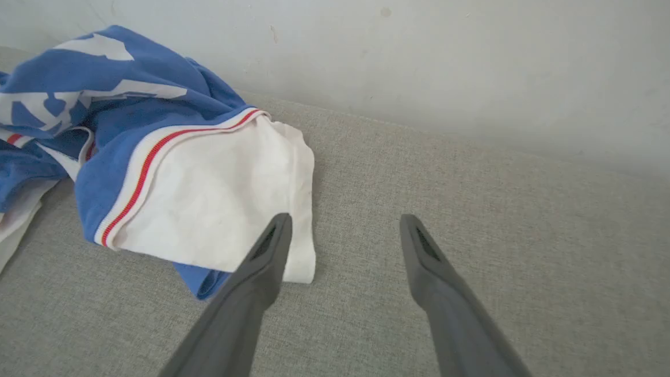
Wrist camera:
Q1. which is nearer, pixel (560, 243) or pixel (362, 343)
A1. pixel (362, 343)

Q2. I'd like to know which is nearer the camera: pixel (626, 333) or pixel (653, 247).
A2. pixel (626, 333)

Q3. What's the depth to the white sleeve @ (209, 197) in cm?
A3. 17.3 cm

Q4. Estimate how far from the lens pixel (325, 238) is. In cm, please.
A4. 19.5 cm

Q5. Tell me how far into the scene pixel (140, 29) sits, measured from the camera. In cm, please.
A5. 38.1 cm

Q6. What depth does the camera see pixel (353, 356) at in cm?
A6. 16.0 cm

